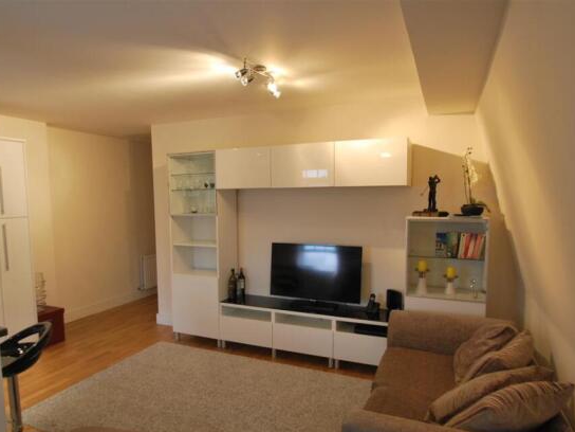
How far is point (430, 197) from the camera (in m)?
2.97
